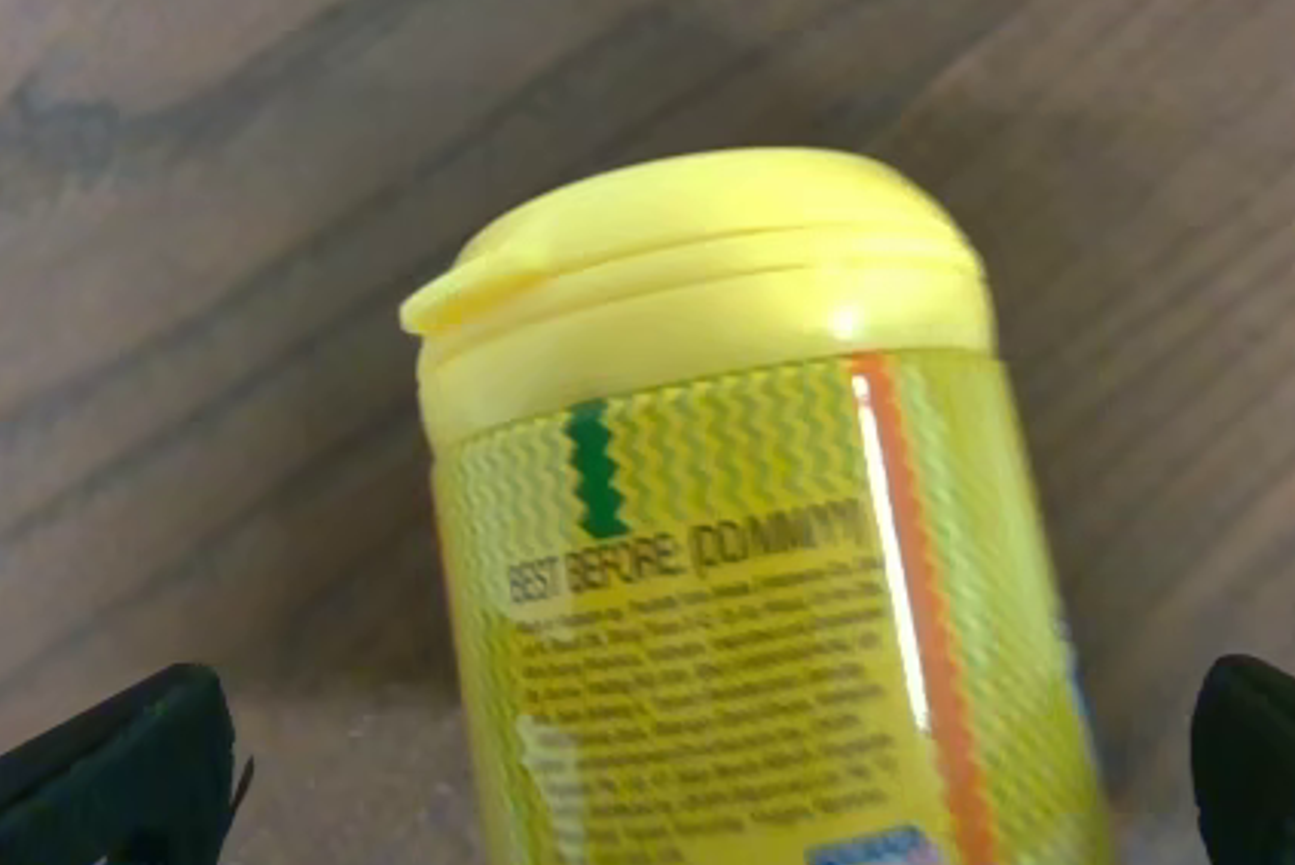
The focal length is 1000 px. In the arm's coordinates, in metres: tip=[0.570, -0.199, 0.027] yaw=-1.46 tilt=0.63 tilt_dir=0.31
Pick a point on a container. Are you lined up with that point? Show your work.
Container: at (777, 722)
Where the gripper would land if it went straight down: (694, 745)
Gap right in the picture ≈ 0.010 m
Gap up in the picture ≈ 0.006 m
Picture right, in the arm's axes = (cos(yaw), sin(yaw)) = (cos(-1.46), sin(-1.46)) = (0.111, -0.994)
Picture up, in the arm's axes = (-sin(yaw), cos(yaw)) = (0.994, 0.111)
Move = gap right * picture right + gap up * picture up = 0.010 * (0.111, -0.994) + 0.006 * (0.994, 0.111) = (0.007, -0.009) m
New position = tip + move = (0.570, -0.199) + (0.007, -0.009) = (0.577, -0.208) m
Distance to move = sqrt(0.007^2 + (-0.009)^2) = 0.011 m
Lined up (within 0.02 m)? 0.011 < 0.02, so yes
